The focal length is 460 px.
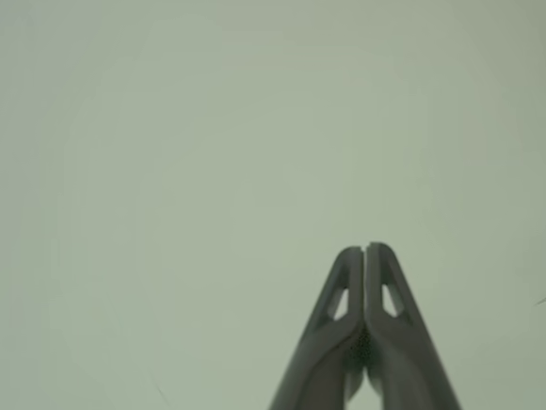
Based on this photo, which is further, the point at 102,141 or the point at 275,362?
the point at 275,362

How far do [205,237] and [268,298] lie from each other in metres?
0.13

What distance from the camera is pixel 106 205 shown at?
1.886 ft

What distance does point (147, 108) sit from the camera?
52.6 centimetres

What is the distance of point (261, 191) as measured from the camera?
0.58 metres

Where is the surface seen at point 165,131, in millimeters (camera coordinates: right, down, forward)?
(-113, -77, 539)

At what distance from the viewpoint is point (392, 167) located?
1.840 ft

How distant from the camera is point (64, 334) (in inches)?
26.14

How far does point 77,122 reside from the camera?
53.0 cm

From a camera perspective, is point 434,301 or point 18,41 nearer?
point 18,41

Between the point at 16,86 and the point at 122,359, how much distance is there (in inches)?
15.10

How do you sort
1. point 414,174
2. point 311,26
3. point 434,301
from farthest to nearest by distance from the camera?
point 434,301 → point 414,174 → point 311,26

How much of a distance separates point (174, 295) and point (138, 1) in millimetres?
348

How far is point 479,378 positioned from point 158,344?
526mm

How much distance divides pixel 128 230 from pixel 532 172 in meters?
0.50

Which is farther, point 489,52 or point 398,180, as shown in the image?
point 398,180

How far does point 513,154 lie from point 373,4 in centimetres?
24.5

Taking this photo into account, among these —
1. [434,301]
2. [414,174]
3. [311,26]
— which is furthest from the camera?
[434,301]

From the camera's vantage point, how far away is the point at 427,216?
1.946 ft

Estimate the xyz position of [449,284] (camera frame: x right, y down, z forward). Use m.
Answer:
(0.255, 0.114, 0.650)

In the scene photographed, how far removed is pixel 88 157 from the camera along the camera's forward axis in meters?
0.55

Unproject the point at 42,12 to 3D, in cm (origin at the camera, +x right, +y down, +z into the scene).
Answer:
(-20.8, -17.5, 47.9)

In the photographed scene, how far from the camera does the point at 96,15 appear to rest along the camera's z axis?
1.587 feet
